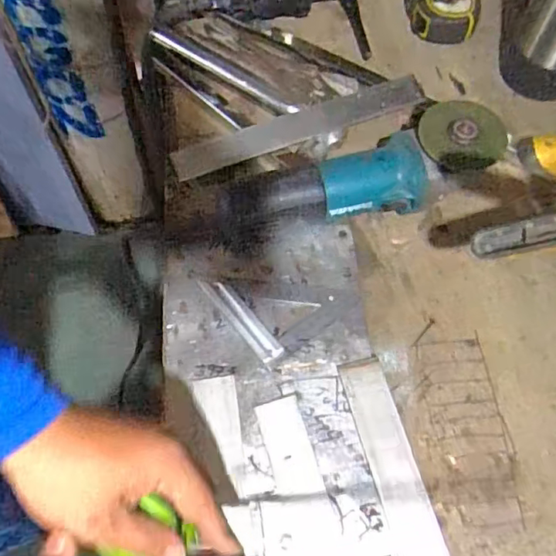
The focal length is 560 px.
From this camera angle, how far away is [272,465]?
0.486 meters

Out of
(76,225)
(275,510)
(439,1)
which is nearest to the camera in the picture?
(275,510)

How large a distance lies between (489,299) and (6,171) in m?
1.141

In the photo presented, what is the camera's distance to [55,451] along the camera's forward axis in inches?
12.52

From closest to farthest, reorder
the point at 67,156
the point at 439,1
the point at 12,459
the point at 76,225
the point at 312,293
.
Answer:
the point at 12,459
the point at 312,293
the point at 439,1
the point at 67,156
the point at 76,225

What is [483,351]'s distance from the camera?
537 millimetres

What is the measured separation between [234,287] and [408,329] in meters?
0.174

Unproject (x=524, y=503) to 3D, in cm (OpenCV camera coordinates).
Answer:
(20.8, 19.0, 47.5)

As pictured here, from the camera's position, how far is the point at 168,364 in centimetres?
52.4

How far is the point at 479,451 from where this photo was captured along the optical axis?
495 mm

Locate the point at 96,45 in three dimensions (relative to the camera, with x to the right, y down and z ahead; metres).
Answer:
(-0.319, -0.407, 0.988)

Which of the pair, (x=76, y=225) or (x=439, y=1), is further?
(x=76, y=225)

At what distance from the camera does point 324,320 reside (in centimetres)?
54.2

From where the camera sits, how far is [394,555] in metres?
0.455

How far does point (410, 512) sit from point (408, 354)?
14.0 centimetres

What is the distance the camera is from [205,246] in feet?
1.889

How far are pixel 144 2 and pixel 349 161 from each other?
0.552 m

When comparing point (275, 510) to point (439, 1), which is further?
point (439, 1)

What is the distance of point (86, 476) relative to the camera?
321mm

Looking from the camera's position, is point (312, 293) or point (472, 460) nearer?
point (472, 460)

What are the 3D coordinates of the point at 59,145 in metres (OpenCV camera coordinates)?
(-0.475, -0.287, 1.222)

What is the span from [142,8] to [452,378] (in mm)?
763

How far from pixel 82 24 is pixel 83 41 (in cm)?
3.6
